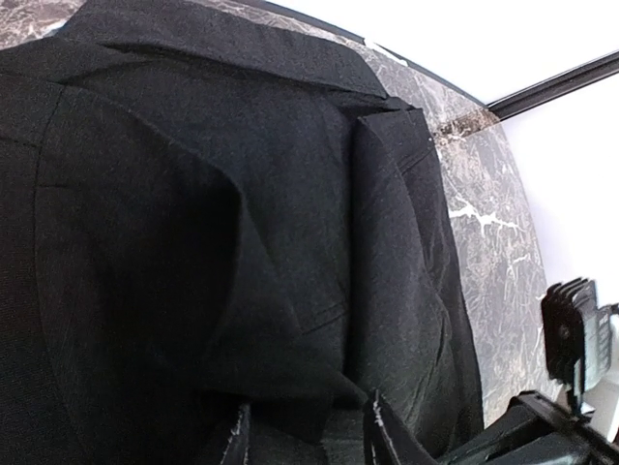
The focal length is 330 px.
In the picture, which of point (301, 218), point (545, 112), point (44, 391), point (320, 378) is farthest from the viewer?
point (545, 112)

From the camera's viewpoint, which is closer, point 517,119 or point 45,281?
point 45,281

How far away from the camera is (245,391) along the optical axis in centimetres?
9.3

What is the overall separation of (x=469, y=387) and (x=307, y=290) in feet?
0.457

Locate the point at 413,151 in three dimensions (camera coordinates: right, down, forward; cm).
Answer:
(6.8, -5.0, 18.9)

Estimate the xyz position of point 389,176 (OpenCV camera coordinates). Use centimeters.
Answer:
(4.1, -2.7, 15.0)

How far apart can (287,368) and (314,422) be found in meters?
0.024

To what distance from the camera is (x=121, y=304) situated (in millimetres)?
82

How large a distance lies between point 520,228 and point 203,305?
1.395ft

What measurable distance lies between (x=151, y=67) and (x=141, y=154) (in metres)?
0.038

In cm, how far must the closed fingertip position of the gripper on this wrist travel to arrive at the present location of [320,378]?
1.6

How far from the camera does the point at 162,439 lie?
77 mm

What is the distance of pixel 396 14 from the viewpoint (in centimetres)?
22.9

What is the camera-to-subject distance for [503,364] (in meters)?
0.246

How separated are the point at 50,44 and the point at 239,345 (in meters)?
0.118

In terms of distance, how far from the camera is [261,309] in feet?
0.337

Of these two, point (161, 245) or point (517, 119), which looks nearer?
point (161, 245)

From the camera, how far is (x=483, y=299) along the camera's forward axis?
23.5 centimetres

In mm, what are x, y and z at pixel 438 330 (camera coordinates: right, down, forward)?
(74, 52, 164)

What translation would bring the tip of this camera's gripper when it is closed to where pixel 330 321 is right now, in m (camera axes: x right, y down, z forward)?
(0.009, -0.020, 0.033)

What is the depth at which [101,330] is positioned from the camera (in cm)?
7.6

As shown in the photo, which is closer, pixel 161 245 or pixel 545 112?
pixel 161 245

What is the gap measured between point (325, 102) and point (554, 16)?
33.4 centimetres

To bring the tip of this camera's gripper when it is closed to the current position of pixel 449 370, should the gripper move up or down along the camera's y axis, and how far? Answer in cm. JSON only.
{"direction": "down", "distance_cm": 2.5}

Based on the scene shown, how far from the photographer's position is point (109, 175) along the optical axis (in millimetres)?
85

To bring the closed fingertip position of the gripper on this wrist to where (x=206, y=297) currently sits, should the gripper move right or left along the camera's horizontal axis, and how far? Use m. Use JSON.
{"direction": "left", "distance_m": 0.030}

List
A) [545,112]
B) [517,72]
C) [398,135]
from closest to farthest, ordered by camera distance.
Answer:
[398,135], [517,72], [545,112]
